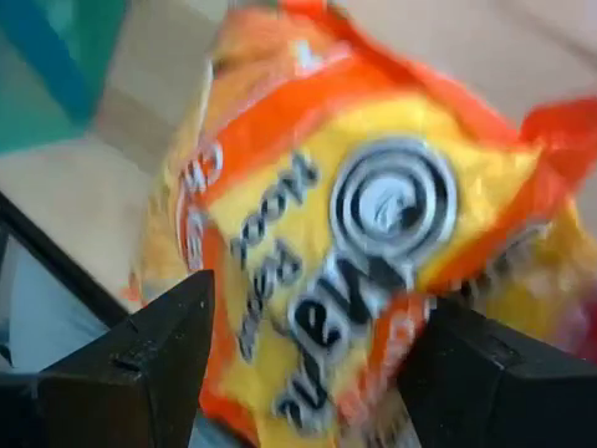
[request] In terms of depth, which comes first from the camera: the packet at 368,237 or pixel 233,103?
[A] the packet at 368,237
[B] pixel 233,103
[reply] A
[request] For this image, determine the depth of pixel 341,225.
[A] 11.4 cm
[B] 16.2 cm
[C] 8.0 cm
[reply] C
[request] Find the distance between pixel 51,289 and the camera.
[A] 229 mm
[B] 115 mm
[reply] A
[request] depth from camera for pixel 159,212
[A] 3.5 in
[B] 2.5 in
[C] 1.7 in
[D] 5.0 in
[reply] D
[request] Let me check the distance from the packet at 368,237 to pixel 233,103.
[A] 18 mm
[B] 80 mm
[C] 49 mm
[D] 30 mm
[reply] C
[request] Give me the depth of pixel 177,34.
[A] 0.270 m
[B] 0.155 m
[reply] B
